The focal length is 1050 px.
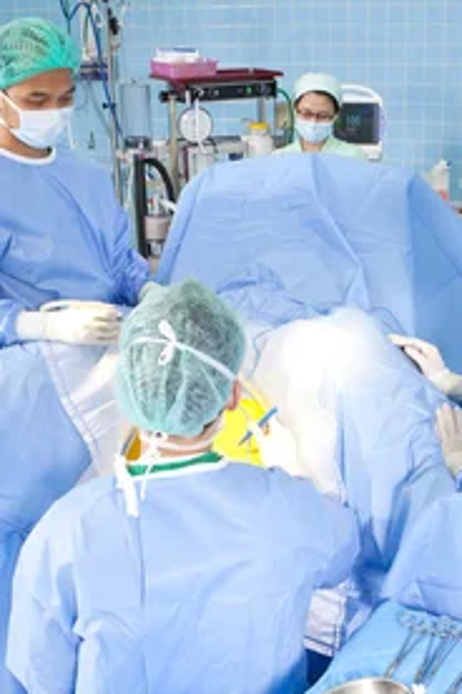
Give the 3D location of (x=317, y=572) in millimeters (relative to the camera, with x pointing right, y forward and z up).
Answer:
(137, 1638, -355)

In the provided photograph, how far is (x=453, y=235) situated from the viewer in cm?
260

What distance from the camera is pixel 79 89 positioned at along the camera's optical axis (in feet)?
19.2

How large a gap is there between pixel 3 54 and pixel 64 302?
58 cm

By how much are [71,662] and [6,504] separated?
49 cm

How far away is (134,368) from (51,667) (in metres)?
0.50

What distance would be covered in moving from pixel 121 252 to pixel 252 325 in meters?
0.51

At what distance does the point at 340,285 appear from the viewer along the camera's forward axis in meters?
2.58

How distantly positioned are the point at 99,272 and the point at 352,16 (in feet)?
10.6

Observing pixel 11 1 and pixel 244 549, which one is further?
pixel 11 1

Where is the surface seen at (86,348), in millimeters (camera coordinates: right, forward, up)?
(-314, 2339, -5)

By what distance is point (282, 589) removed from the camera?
1579 mm

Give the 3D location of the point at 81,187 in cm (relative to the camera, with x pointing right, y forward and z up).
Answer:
(-36, 263, 39)

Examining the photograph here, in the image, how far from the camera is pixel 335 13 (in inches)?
212

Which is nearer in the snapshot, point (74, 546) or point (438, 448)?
point (74, 546)

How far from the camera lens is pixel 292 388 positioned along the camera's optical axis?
2195 millimetres

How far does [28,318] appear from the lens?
91.9 inches

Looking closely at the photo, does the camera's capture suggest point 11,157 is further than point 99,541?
Yes

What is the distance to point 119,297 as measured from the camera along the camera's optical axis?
2778 mm

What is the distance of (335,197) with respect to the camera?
260 centimetres

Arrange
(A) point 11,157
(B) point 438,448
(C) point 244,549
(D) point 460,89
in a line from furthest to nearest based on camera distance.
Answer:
(D) point 460,89 > (A) point 11,157 > (B) point 438,448 > (C) point 244,549

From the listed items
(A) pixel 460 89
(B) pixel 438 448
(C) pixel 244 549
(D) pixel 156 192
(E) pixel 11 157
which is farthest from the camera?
(A) pixel 460 89

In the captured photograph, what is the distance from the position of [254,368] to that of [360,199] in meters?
0.57
